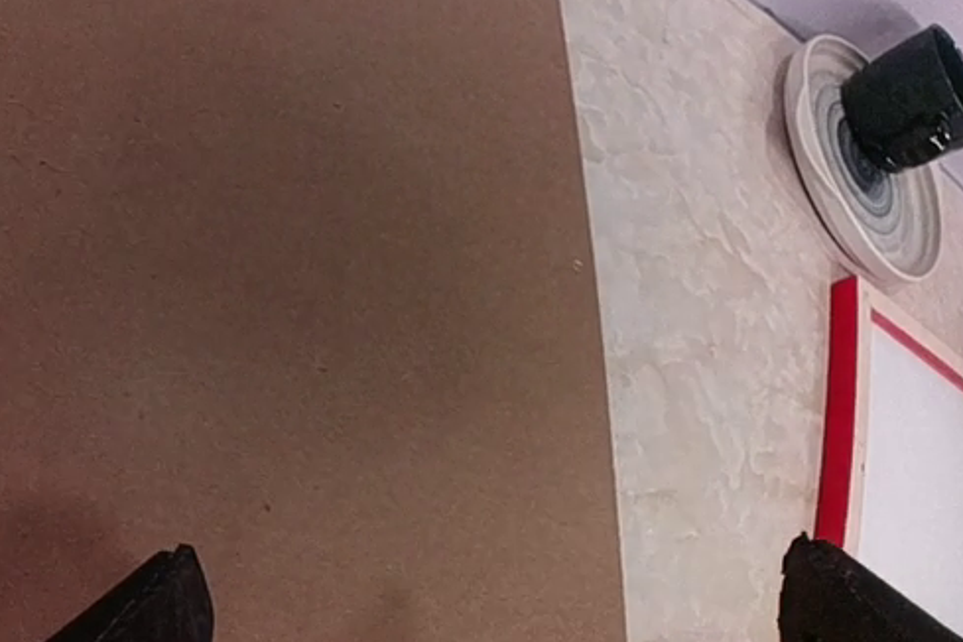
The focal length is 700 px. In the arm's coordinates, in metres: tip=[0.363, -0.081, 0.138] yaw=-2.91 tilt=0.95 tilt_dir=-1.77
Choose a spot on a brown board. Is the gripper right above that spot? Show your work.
Brown board: at (225, 266)
Where the gripper would land: (286, 548)
Error right in the picture ≈ -0.025 m
Error up in the picture ≈ 0.088 m
Picture right, in the arm's axes = (cos(yaw), sin(yaw)) = (cos(-2.91), sin(-2.91)) = (-0.973, -0.230)
Picture up, in the arm's axes = (-sin(yaw), cos(yaw)) = (0.230, -0.973)
Move = error right * picture right + error up * picture up = -0.025 * (-0.973, -0.230) + 0.088 * (0.230, -0.973) = (0.045, -0.080) m
Target = tip + move = (0.363, -0.081) + (0.045, -0.080) = (0.408, -0.161) m
Distance to move = sqrt(0.045^2 + (-0.080)^2) = 0.092 m
Lined up (within 0.02 m)? 0.092 >= 0.02, so no
